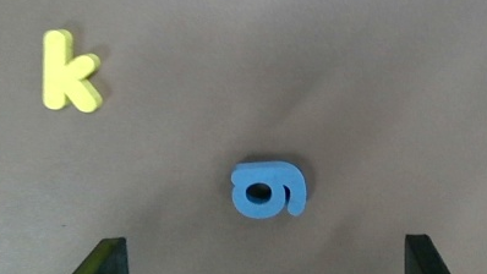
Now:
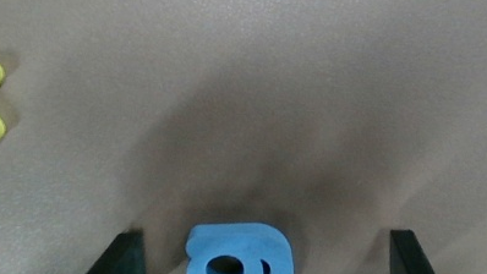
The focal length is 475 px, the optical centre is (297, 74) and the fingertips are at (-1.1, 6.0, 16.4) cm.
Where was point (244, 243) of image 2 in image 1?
[271, 174]
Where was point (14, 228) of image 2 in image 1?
[109, 168]
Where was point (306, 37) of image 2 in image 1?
[310, 29]
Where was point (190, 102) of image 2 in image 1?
[229, 77]
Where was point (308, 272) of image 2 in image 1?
[317, 194]
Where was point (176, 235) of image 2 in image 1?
[224, 170]
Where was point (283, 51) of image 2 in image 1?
[294, 39]
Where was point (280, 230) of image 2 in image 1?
[296, 166]
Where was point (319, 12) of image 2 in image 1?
[319, 11]
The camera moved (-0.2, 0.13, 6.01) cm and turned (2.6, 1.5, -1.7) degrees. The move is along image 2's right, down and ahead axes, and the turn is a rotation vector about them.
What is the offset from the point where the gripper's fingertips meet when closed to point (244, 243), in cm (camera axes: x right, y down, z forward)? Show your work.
In image 1: (271, 174)
Lens distortion: small
Corrected for the turn = (271, 174) rotated by (-2.6, -1.5, 1.7) degrees = (255, 196)
Disparity in y = 196 - 243 = -47 px
Pixels from centre = 196 - 74 = 122 px
Depth = (focal length · move down - pixels from centre · move ahead) / disparity = (475 · 0.13 - 122 · 6.01) / (-47) = (61.75 - 733.22) / (-47) = -671.47 / (-47) = 14.3 cm
Right of the camera = (x - centre x) · depth / focal length = (244 - 297) · 14.3 / 475 = -1.6 cm
Down from the camera = (y - centre y) · depth / focal length = (243 - 74) · 14.3 / 475 = 5.1 cm
Offset = (right, down, depth) - fingertips = (-1.6, 5.1, 14.3) - (-1.1, 6.0, 16.4) = (-0.5, -0.9, -2.1) cm
Between the fingers? maybe
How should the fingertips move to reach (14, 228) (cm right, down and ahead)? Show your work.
In image 1: (109, 168)
Lens distortion: small
Corrected for the turn = (109, 168) rotated by (-2.6, -1.5, 1.7) degrees = (89, 186)
Disparity in x = 89 - 14 = 75 px
Pixels from centre = 89 - 297 = -208 px
Depth = (focal length · move right - pixels from centre · move ahead) / disparity = (475 · (-0.2) - (-208) · 6.01) / 75 = (-95 - (-1250.08)) / 75 = 1155.08 / 75 = 15.4 cm
Right of the camera ≈ -9.3 cm
Down from the camera ≈ 5.1 cm
Offset = (right, down, depth) - fingertips = (-9.3, 5.1, 15.4) - (-1.1, 6.0, 16.4) = (-8.2, -0.9, -1.0) cm
Between the fingers? no
